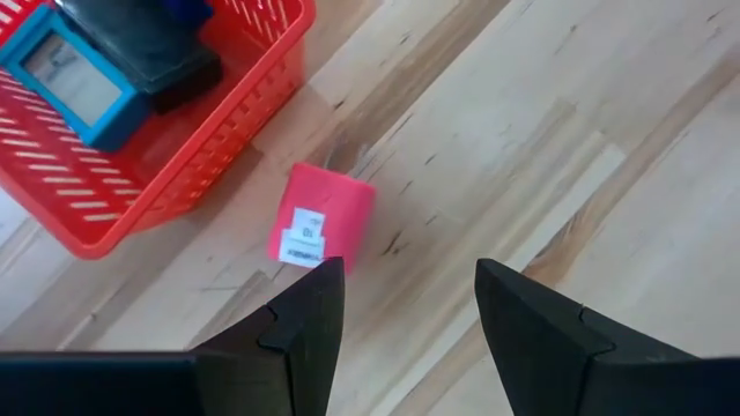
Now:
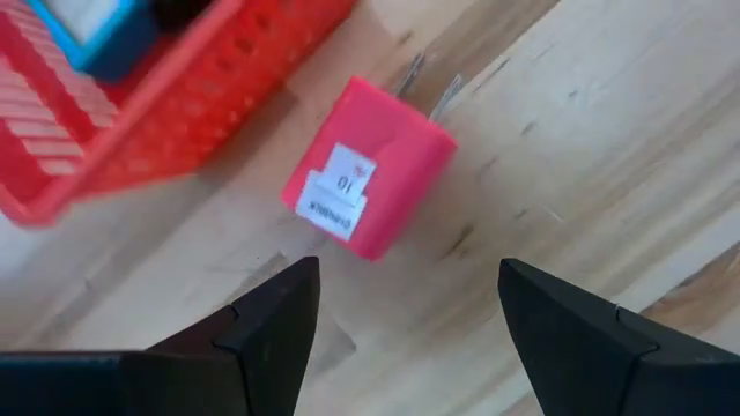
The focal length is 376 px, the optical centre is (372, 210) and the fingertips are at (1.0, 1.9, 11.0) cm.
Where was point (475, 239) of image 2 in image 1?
[402, 241]
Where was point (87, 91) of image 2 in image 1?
[95, 160]
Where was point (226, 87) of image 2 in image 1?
[215, 150]
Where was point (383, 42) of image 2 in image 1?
[322, 108]
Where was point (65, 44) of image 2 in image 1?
[76, 126]
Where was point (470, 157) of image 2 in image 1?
[395, 182]
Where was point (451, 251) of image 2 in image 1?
[386, 251]
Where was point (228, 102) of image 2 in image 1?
[215, 160]
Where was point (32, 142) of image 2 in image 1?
[73, 199]
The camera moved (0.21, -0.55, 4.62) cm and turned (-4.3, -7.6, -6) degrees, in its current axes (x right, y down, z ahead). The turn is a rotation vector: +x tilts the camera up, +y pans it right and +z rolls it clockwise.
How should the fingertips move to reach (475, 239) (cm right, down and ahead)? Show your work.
In image 1: (402, 241)
Lens distortion: small
Corrected for the turn = (402, 241) rotated by (4.3, 7.6, 6) degrees = (451, 219)
Parallax in x = 451 - 475 = -24 px
Pixels from centre = 451 - 372 = 79 px
Depth = (focal length × move right - pixels from centre × move ahead) / parallax = (376 × 0.21 - 79 × 4.62) / (-24) = (78.96 - 364.98) / (-24) = -286.02 / (-24) = 11.9 cm
Right of the camera = (x - centre x) × depth / focal length = (475 - 372) × 11.9 / 376 = 3.3 cm
Down from the camera = (y - centre y) × depth / focal length = (239 - 210) × 11.9 / 376 = 0.9 cm
From the fingertips = (right, down, depth) - fingertips = (3.3, 0.9, 11.9) - (1.0, 1.9, 11.0) = (2.3, -1.0, 0.9) cm
Between the fingers? maybe
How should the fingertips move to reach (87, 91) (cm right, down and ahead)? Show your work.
In image 1: (95, 160)
Lens distortion: small
Corrected for the turn = (95, 160) rotated by (4.3, 7.6, 6) degrees = (170, 112)
Parallax in x = 170 - 87 = 83 px
Pixels from centre = 170 - 372 = -202 px
Depth = (focal length × move right - pixels from centre × move ahead) / parallax = (376 × 0.21 - (-202) × 4.62) / 83 = (78.96 - (-933.24)) / 83 = 1012.2 / 83 = 12.2 cm
Right of the camera ≈ -9.4 cm
Down from the camera ≈ -3.9 cm
From the fingertips = (right, down, depth) - fingertips = (-9.4, -3.9, 12.2) - (1.0, 1.9, 11.0) = (-10.4, -5.8, 1.2) cm
Between the fingers? no
